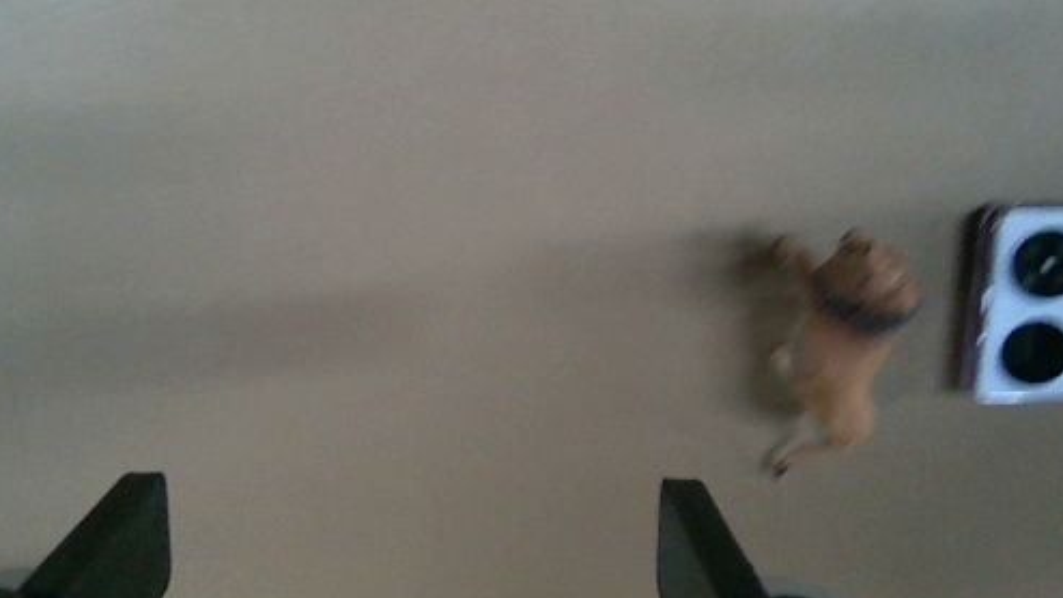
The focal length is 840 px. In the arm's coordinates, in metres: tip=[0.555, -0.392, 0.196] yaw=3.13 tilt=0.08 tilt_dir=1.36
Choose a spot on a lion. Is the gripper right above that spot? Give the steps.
Lion: pixel (838, 360)
Where the gripper would land: (451, 277)
Offset right in the picture: about 0.149 m
Offset up in the picture: about -0.022 m
Picture right, in the arm's axes = (cos(yaw), sin(yaw)) = (cos(3.13), sin(3.13)) = (-1.000, 0.012)
Picture up, in the arm's axes = (-sin(yaw), cos(yaw)) = (-0.012, -1.000)
Move = offset right * picture right + offset up * picture up = 0.149 * (-1.000, 0.012) + (-0.022) * (-0.012, -1.000) = (-0.149, 0.024) m
Goal = tip + move = (0.555, -0.392) + (-0.149, 0.024) = (0.406, -0.368) m
Distance to move = sqrt((-0.149)^2 + 0.024^2) = 0.151 m
Lined up (within 0.02 m)? 0.151 >= 0.02, so no
